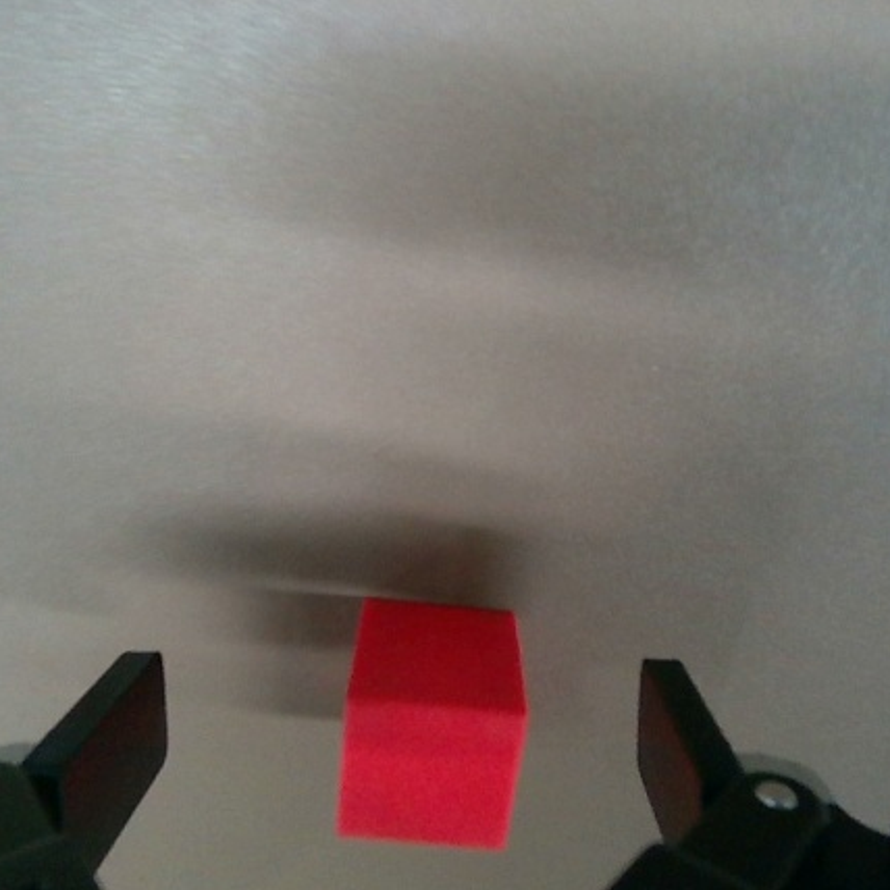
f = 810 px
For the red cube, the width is 1.3 inches.
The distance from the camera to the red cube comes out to 5.9 inches.
